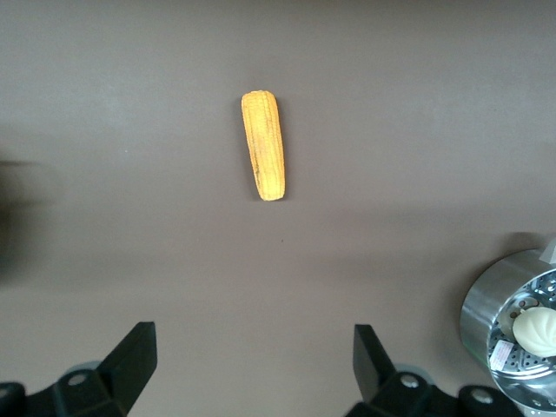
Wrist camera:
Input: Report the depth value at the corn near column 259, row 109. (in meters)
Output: About 0.456 m
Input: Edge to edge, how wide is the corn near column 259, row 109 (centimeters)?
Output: About 4.6 cm
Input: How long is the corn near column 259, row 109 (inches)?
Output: About 5.9 in
